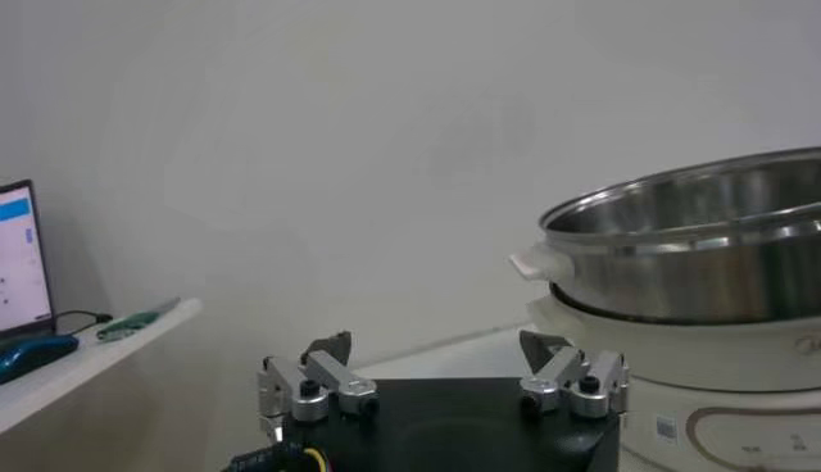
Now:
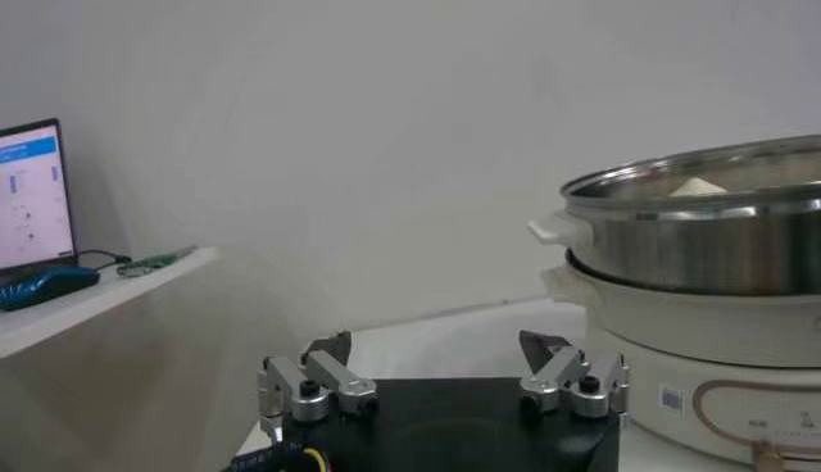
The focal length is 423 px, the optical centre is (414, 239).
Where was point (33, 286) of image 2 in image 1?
[9, 361]
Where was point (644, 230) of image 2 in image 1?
[623, 263]
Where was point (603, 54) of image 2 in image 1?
[570, 81]
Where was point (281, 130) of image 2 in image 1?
[259, 175]
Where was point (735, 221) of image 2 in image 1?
[710, 251]
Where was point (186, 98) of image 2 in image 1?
[162, 150]
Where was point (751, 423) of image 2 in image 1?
[744, 449]
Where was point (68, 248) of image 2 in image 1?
[46, 311]
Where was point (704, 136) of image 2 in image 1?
[674, 153]
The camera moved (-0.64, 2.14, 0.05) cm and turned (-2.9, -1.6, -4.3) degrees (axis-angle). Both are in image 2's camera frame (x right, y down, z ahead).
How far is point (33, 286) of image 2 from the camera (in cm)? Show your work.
Same point in image 1: (9, 361)
Lens distortion: small
With the camera's turn undone = (9, 361) rotated by (2.9, 1.6, 4.3) degrees = (29, 306)
Disparity in y = 306 − 286 = 20 px
Pixels from centre = 306 − 239 = 67 px
Depth = (focal length × move down − pixels from centre × move ahead) / disparity = (423 × 2.14 − 67 × 0.05) / 20 = (905.22 − 3.35) / 20 = 901.87 / 20 = 45.1 cm
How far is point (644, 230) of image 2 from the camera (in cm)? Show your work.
Same point in image 1: (623, 263)
Lens distortion: small
With the camera's turn undone = (623, 263) rotated by (2.9, 1.6, 4.3) degrees = (636, 258)
Disparity in y = 258 − 230 = 28 px
Pixels from centre = 258 − 239 = 19 px
Depth = (focal length × move down − pixels from centre × move ahead) / disparity = (423 × 2.14 − 19 × 0.05) / 28 = (905.22 − 0.95) / 28 = 904.27 / 28 = 32.3 cm
